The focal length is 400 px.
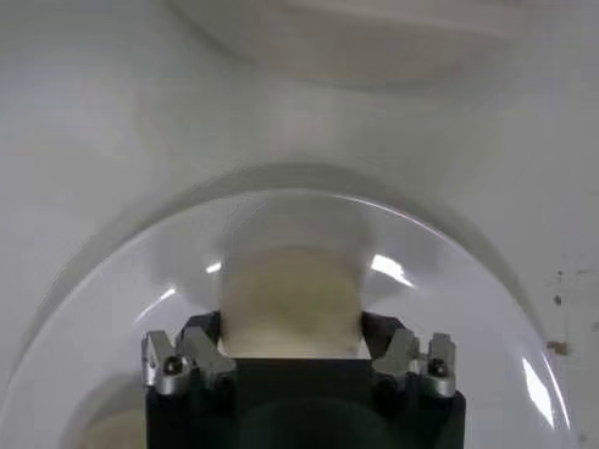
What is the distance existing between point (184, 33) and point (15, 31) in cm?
10.4

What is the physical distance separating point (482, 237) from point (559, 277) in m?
0.056

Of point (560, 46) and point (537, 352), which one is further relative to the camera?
point (560, 46)

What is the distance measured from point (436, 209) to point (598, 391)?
0.490 ft

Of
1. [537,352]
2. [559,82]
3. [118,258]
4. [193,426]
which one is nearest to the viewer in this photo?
[193,426]

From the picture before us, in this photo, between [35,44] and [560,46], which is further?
[560,46]

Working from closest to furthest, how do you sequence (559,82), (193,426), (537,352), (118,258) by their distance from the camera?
(193,426)
(118,258)
(537,352)
(559,82)

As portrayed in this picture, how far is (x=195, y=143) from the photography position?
0.792 ft

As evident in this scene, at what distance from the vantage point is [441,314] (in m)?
0.241

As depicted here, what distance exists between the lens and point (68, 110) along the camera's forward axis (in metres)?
0.234

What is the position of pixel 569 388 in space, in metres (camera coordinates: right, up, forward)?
(0.165, -0.101, 0.255)

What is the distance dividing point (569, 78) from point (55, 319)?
1.153ft

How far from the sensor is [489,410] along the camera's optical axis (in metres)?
0.243

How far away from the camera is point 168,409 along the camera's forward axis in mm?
132

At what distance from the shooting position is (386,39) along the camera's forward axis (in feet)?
0.825

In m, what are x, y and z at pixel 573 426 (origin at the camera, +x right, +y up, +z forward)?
(0.166, -0.122, 0.251)

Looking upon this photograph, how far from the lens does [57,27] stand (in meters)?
0.238

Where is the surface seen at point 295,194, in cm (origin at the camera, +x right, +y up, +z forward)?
(-0.2, 1.6, 22.2)

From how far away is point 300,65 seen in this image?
0.251 meters

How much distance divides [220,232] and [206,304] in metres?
0.043

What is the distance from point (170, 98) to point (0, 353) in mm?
179

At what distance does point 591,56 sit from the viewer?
28.2 centimetres

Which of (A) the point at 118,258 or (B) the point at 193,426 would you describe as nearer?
(B) the point at 193,426
